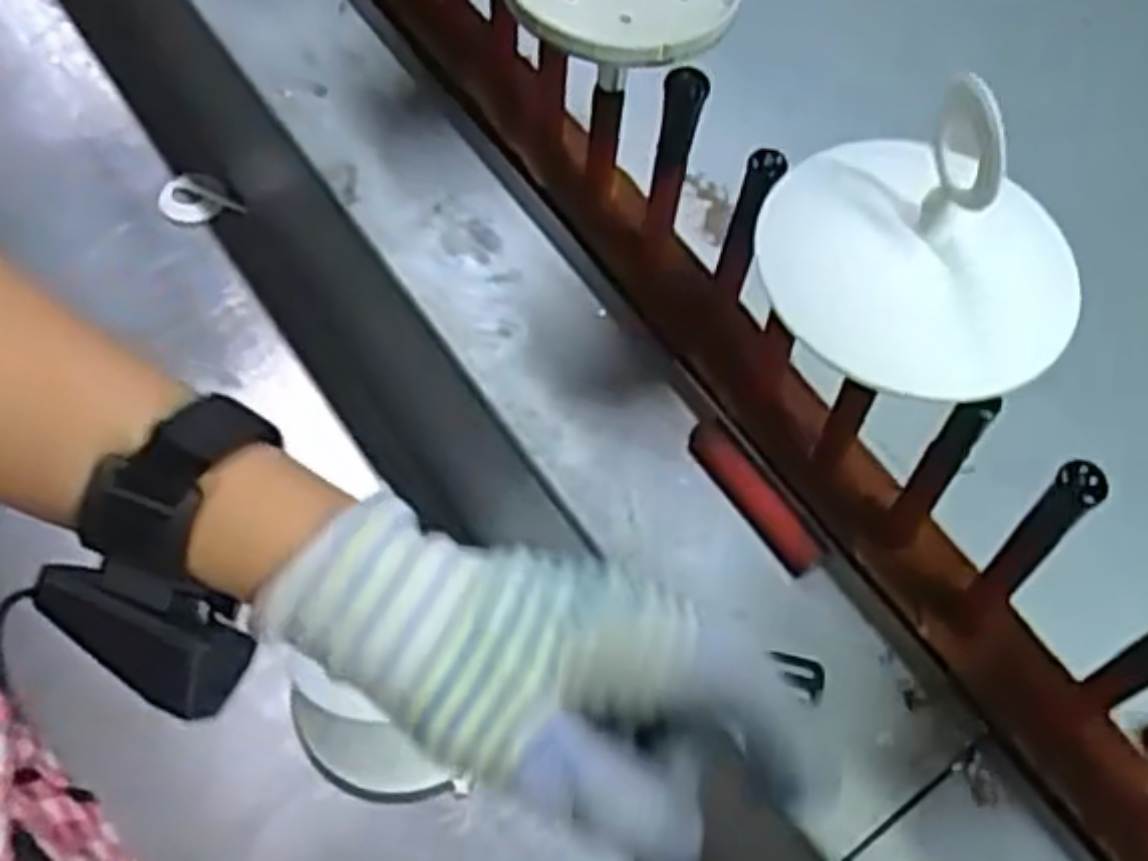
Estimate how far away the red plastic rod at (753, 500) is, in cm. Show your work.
Endpoints: (695, 426), (813, 568)
Actual size ≈ 9.4 cm
Size in pixels = √((813 − 695)² + (568 − 426)²) = 185 px
Focal length ≈ 1170 px
Distance = focal length × actual size / size in pixels = 1170 × 9.4 / 185 = 59.4 cm
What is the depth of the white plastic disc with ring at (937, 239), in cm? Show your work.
Endpoints: (848, 142), (981, 402)
Actual size ≈ 10.5 cm
Size in pixels = √((981 − 848)² + (402 − 142)²) = 292 px
Distance = focal length × actual size / size in pixels = 1170 × 10.5 / 292 = 42.1 cm
